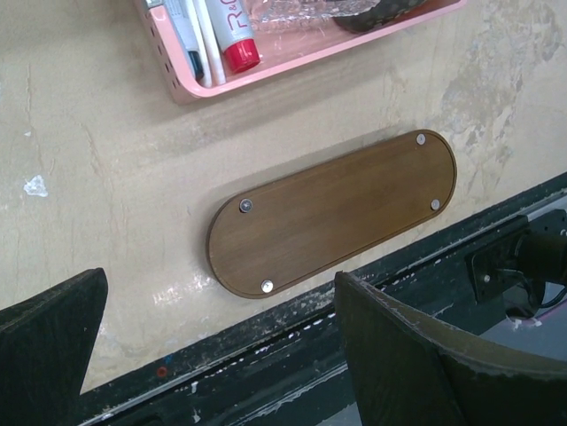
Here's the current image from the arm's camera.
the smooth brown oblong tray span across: 102 millimetres
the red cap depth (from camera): 324 millimetres
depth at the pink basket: 371 millimetres
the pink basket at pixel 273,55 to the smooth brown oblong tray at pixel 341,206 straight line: 162 millimetres
